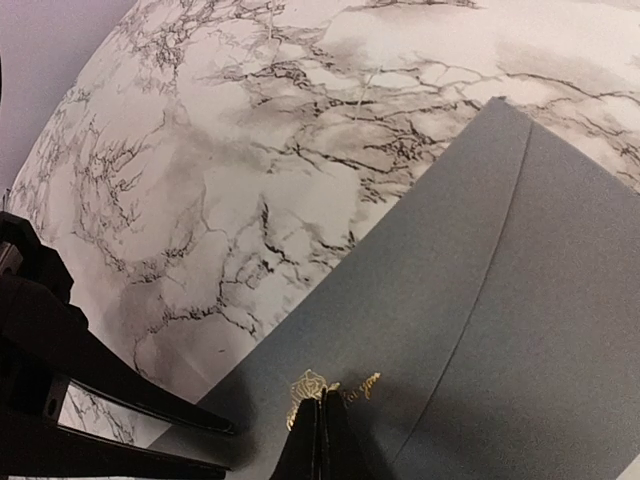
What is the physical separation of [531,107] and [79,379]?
0.548ft

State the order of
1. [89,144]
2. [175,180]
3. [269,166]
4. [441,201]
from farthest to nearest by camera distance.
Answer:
[89,144]
[175,180]
[269,166]
[441,201]

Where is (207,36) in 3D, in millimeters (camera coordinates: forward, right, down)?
(222, -79, -152)

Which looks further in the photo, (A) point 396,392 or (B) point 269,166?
(B) point 269,166

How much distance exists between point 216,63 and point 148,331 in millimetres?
166

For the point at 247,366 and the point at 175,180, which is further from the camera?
the point at 175,180

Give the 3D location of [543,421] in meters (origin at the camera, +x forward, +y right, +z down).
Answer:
(0.067, 0.061, 0.048)

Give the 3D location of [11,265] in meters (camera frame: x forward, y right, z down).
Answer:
(0.084, -0.100, 0.009)

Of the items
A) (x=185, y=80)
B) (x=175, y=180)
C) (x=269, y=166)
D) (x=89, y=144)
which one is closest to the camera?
(x=269, y=166)

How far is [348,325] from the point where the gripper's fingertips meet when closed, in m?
0.028

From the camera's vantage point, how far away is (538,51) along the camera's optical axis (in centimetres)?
10.2

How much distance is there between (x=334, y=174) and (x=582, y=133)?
0.300 feet

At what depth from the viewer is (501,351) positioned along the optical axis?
80 millimetres

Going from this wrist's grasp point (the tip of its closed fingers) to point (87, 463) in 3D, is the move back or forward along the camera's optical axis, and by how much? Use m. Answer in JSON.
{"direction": "back", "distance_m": 0.028}

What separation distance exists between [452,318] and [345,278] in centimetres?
3.6

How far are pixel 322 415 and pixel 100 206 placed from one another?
20.6 centimetres

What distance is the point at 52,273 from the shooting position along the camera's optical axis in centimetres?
10.8

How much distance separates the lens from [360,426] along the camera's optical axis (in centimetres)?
9.0

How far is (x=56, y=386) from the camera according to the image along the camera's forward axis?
0.103 m

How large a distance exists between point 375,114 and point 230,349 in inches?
4.13

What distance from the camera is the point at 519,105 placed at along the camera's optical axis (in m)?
0.100

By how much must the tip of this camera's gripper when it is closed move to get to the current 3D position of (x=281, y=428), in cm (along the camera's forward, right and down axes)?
(0.7, -1.1, 1.0)

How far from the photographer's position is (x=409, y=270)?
0.100 meters

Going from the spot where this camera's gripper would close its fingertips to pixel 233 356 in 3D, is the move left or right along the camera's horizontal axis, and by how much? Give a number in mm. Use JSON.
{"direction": "left", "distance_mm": 30}

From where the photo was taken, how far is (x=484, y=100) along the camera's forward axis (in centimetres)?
10.7

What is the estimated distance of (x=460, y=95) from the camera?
0.368ft
